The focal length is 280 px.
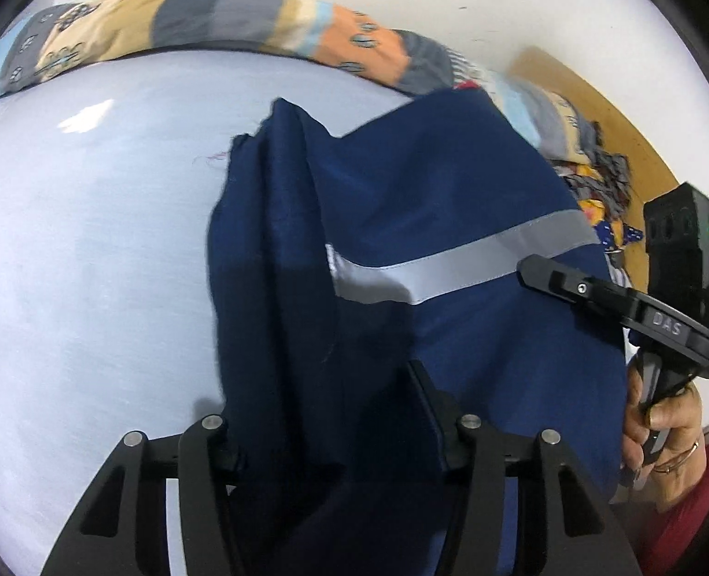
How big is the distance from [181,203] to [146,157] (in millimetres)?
74

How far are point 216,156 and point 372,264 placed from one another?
17.1 centimetres

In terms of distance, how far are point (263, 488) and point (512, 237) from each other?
160mm

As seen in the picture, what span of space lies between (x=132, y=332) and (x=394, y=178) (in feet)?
0.555

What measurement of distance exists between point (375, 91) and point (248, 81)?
243 millimetres

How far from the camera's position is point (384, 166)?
0.504ft

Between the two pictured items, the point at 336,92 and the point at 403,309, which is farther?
the point at 336,92

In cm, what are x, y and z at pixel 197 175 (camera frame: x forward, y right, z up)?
(18.3, -12.1, 8.8)

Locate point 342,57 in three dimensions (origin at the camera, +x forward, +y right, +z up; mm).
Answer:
(398, -16, 430)

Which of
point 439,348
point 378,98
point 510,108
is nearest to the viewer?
point 439,348

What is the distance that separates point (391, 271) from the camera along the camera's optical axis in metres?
0.139

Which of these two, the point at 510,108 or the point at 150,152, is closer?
the point at 150,152

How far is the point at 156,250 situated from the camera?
0.468 ft

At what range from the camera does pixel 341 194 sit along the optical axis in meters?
0.150

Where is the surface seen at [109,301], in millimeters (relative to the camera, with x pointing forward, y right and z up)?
(116, -139, -7)

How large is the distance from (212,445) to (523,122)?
2.627 feet

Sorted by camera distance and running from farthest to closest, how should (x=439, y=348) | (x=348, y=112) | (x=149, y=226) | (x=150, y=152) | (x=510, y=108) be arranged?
1. (x=510, y=108)
2. (x=348, y=112)
3. (x=150, y=152)
4. (x=149, y=226)
5. (x=439, y=348)

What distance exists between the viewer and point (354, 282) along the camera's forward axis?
13.7 centimetres

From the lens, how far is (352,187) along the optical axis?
152 mm

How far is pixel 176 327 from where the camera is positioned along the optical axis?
0.422ft

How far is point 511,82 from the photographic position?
58.3 cm

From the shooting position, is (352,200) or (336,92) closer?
(352,200)

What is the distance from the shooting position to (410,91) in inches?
18.50
